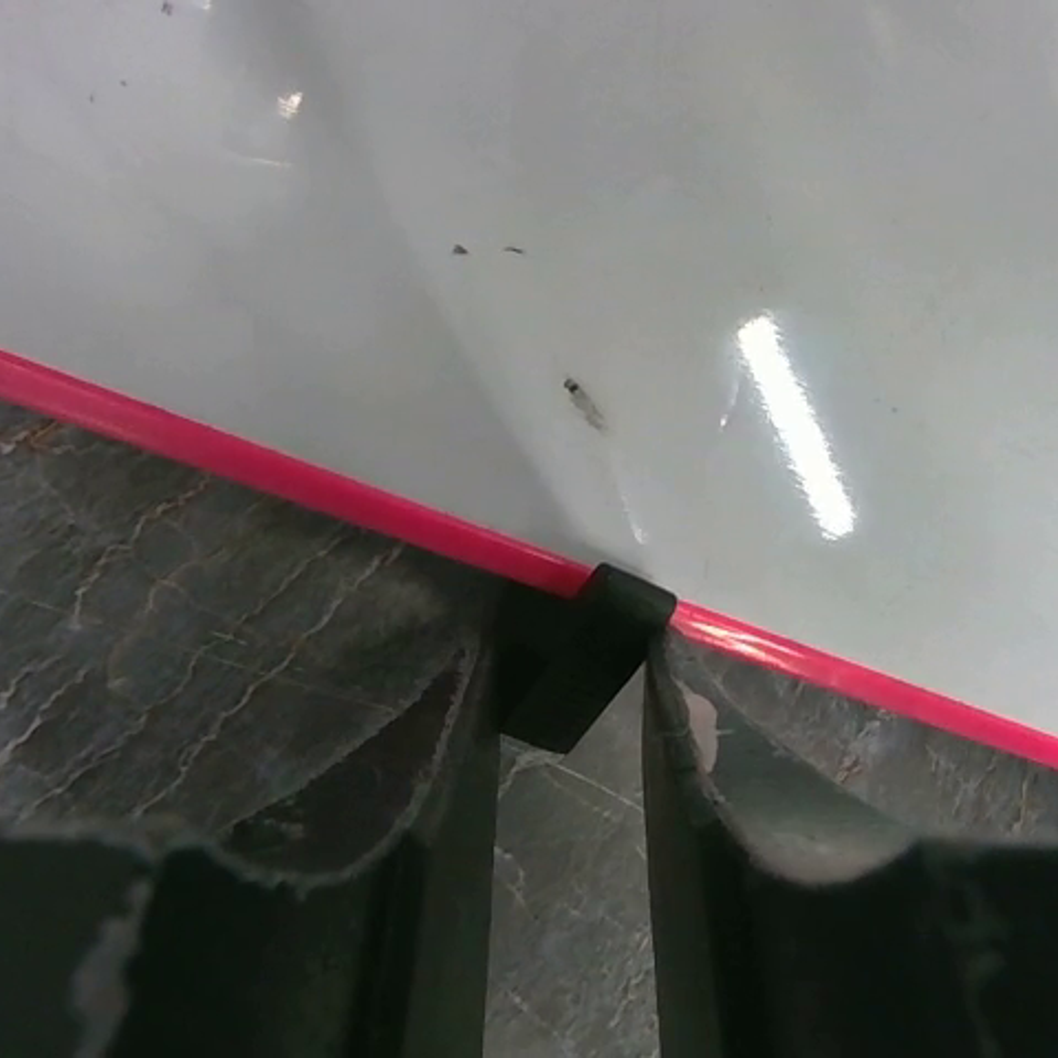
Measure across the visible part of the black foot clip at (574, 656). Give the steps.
True size ≈ 2.2 cm
Opposite edges: (499, 611), (622, 685)
Size in pixels = √((622 - 499)² + (685 - 611)²) = 144 px
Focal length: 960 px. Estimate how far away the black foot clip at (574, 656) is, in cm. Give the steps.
Distance = focal length × true size / size in pixels = 960 × 2.2 / 144 = 14.7 cm
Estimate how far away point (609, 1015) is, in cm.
15.9
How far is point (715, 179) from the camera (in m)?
0.125
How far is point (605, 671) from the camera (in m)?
0.143
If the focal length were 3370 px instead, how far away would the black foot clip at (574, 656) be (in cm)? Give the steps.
Distance = focal length × true size / size in pixels = 3370 × 2.2 / 144 = 51.5 cm
